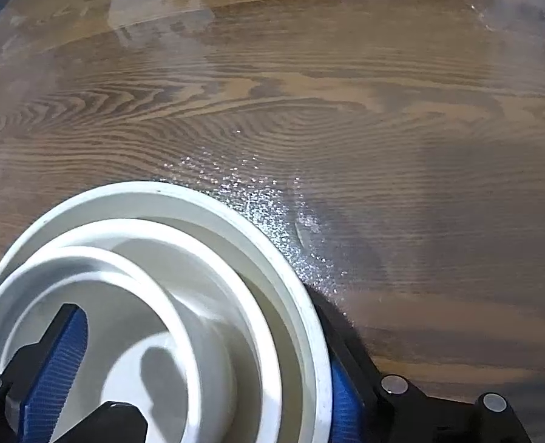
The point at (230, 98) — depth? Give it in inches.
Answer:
7.8 inches
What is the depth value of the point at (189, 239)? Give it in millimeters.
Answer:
103 millimeters
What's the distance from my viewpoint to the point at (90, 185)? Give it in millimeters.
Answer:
198 millimeters
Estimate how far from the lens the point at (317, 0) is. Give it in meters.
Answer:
0.214 meters
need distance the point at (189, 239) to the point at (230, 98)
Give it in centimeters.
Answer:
12.0 centimeters
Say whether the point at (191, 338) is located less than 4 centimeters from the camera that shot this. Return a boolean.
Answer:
False
